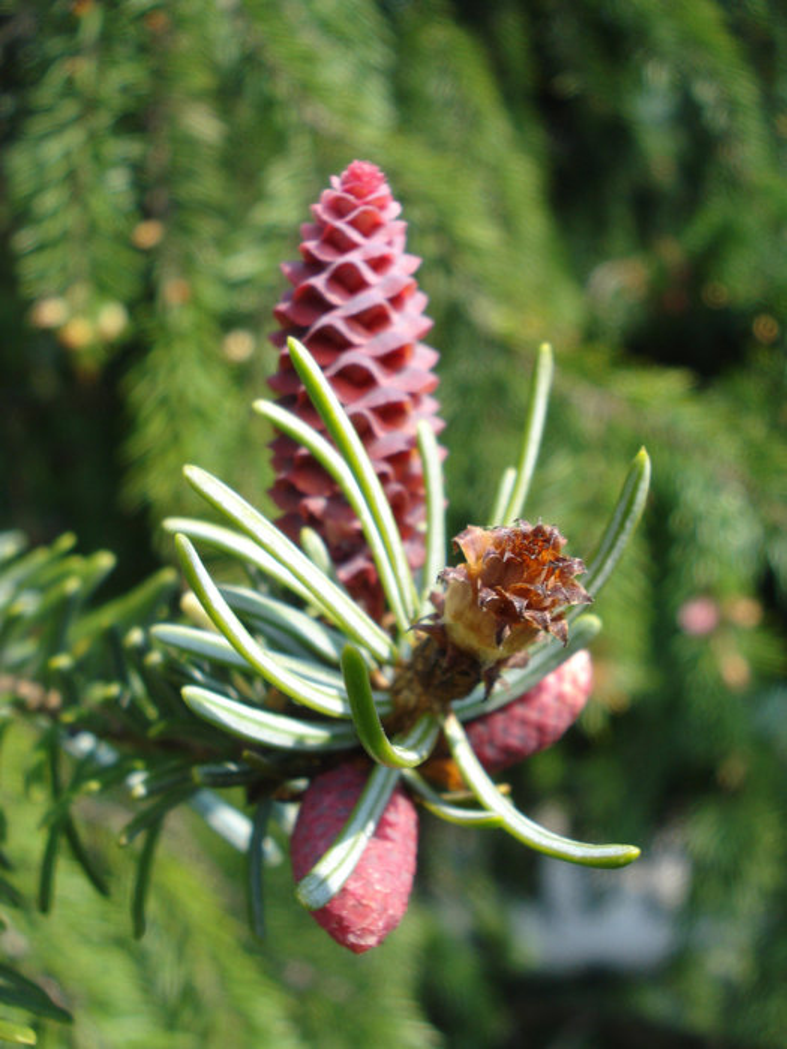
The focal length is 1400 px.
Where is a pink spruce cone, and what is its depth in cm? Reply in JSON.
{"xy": [360, 367], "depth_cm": 9.5}
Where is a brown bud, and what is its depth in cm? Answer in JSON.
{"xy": [508, 589], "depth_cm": 8.3}
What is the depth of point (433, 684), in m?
0.091
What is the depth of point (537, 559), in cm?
8.2
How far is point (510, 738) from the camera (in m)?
0.096
